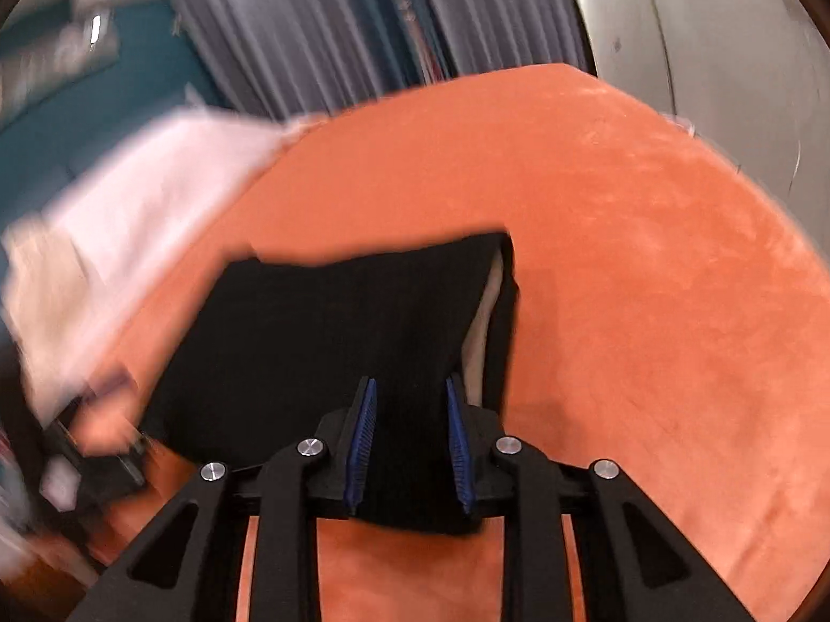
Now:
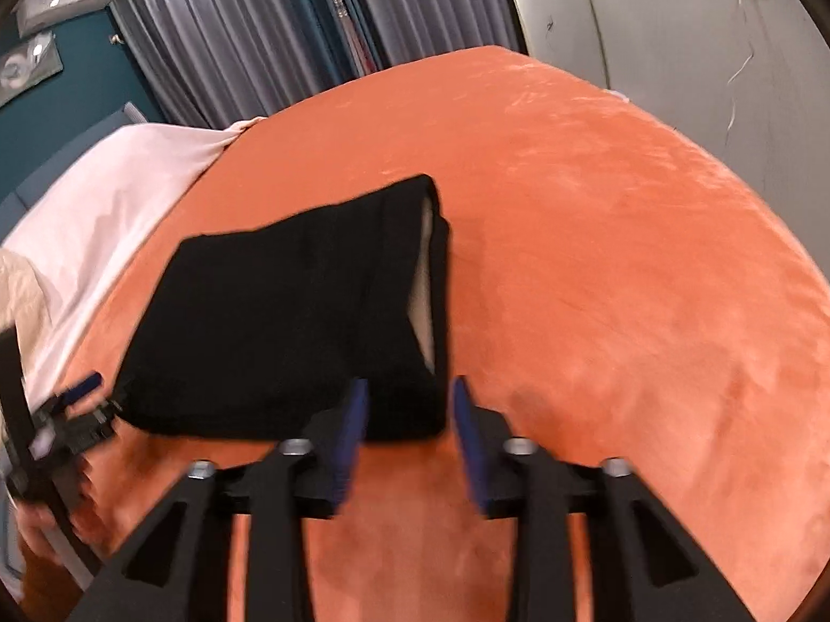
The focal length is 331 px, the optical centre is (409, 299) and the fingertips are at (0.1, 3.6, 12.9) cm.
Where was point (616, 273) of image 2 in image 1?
[685, 364]
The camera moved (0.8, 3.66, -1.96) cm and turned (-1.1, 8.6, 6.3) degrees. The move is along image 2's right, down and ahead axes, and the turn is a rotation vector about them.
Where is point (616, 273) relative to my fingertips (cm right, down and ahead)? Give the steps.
Match in image 1: (685, 364)
Lens distortion: too large to triangulate
Depth by eye ~ 18.1 cm
Right of the camera ~ 13.2 cm
Down from the camera ~ -1.6 cm
Offset = (right, down, depth) - fingertips = (13.2, -1.6, 18.1) - (0.1, 3.6, 12.9) = (13.1, -5.2, 5.2) cm
Would closing now pinch that exact spot? no
